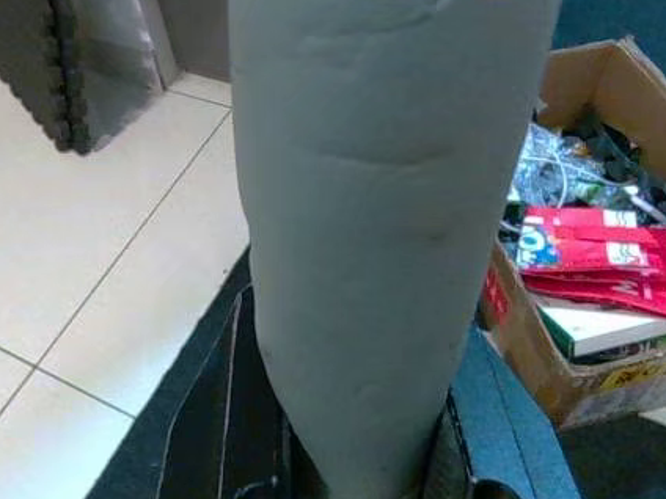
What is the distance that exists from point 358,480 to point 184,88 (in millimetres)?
1197

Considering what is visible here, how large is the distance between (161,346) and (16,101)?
632mm

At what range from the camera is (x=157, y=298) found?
0.946 metres

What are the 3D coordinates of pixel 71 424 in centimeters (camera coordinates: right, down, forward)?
(-35.2, 23.5, 84.6)

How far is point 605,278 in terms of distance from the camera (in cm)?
74.8

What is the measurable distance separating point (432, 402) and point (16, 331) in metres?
0.979

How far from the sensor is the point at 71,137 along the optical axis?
3.523 feet

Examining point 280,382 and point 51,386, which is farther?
point 51,386

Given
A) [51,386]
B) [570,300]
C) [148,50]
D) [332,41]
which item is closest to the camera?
[332,41]

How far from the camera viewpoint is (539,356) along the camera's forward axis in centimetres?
73.5

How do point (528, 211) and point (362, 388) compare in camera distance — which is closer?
point (362, 388)

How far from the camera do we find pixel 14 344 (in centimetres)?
90.8

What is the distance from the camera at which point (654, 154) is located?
92.1 cm

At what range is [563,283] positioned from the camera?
0.746 meters

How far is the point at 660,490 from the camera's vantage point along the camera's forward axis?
776mm

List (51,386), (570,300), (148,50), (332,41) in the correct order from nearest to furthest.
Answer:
(332,41), (570,300), (51,386), (148,50)

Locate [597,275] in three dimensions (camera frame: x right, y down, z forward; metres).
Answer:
(0.298, 0.028, 0.747)

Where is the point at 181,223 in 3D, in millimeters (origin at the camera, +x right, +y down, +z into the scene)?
(-246, -42, 1015)

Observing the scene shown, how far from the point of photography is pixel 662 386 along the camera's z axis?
0.766m

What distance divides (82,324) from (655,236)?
2.554ft

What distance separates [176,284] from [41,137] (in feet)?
1.422

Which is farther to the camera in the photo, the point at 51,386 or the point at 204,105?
the point at 204,105

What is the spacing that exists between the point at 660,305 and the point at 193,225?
2.155ft
